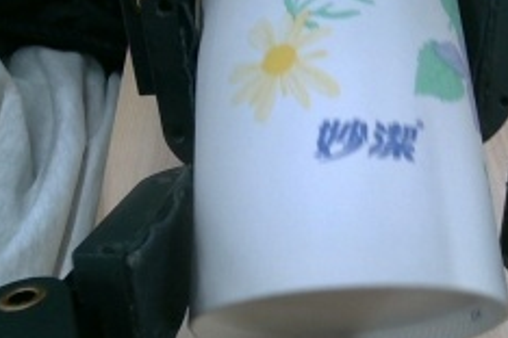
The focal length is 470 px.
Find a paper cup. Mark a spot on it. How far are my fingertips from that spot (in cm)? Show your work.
Where the fingertips would meet: pixel (351, 198), depth ~ 11.2 cm
Paper cup: pixel (348, 271), depth ~ 6.0 cm
Forward = object depth - fingertip depth = 6.0 - 11.2 = -5.2 cm
Right of the fingertips ~ -0.4 cm
Down from the fingertips ~ 0.6 cm
Distance = sqrt(forward**2 + right**2 + down**2) = sqrt((-5.2)**2 + (-0.4)**2 + 0.6**2) = 5.2 cm
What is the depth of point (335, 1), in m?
0.07
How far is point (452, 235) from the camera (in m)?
0.07
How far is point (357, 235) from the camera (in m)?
0.06
